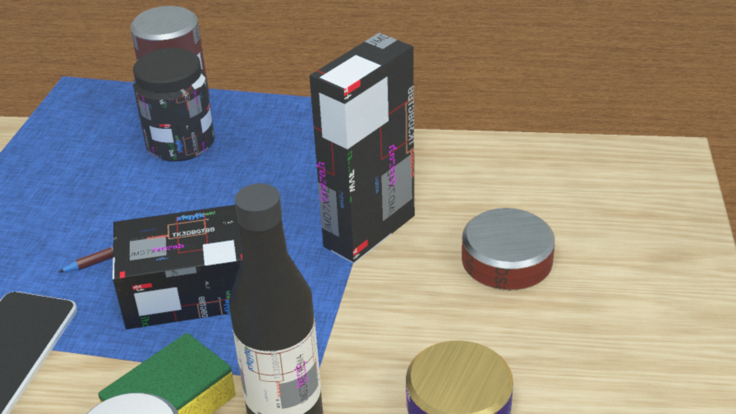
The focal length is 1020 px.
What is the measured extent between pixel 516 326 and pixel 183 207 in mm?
366

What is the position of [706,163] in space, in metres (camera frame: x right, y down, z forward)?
(0.354, -0.045, 1.073)

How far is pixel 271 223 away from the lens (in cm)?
67.8

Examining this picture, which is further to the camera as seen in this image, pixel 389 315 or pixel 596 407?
pixel 389 315

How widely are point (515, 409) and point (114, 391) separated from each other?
0.320 m

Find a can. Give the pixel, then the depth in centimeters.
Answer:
[458, 380], 80.6 centimeters

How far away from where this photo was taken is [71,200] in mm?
1060

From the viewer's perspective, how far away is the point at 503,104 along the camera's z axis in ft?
8.238

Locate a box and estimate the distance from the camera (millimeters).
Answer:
[176,265], 881 millimeters

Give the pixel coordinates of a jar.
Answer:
(173,104)

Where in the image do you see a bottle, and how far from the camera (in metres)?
[272,313], 0.711 metres

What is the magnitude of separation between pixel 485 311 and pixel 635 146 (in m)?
0.306

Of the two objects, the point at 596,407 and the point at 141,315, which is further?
the point at 141,315

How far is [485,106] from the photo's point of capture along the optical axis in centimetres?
250.8

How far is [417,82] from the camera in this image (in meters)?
2.604

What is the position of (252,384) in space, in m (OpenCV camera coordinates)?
(-0.085, 0.132, 0.759)

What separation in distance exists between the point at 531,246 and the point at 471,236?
0.056 meters

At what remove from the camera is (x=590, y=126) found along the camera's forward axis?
2427 millimetres

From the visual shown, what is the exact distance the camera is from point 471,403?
2.584ft

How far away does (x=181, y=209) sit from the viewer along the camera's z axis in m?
1.042

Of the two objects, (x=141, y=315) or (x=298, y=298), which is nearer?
(x=298, y=298)
